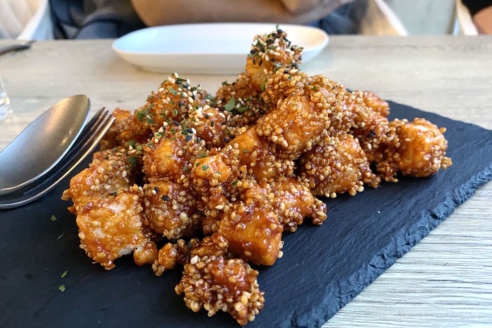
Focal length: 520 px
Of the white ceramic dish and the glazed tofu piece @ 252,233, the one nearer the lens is the glazed tofu piece.
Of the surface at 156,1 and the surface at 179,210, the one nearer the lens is the surface at 179,210.
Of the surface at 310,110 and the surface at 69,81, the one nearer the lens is the surface at 310,110.
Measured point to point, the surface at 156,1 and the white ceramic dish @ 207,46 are 0.10 meters apart.
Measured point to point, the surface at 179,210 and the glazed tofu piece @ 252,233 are 0.04 meters apart.
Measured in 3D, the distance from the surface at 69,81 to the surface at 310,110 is 0.30 meters.
